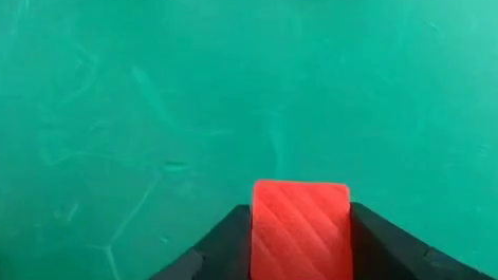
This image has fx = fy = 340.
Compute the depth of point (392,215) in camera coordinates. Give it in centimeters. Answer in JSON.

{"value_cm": 12.4}

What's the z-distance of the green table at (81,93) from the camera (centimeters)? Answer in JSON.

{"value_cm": 13.6}

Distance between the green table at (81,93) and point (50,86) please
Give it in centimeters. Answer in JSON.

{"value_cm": 1.2}

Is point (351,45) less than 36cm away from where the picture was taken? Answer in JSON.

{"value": true}

